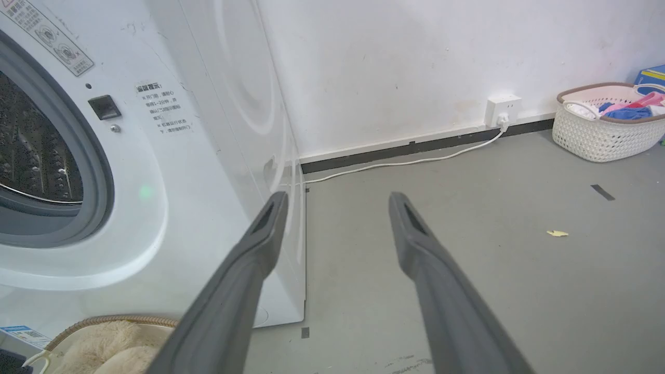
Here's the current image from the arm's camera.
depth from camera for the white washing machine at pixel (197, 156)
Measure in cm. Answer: It's 25.7 cm away.
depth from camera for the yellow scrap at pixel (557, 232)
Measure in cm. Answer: It's 58.0 cm away.
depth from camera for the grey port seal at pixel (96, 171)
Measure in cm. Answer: It's 28.0 cm away.
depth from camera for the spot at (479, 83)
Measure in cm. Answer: It's 77.8 cm away.
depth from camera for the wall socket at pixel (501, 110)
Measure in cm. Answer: It's 80.8 cm away.
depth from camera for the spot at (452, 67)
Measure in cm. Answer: It's 74.0 cm away.
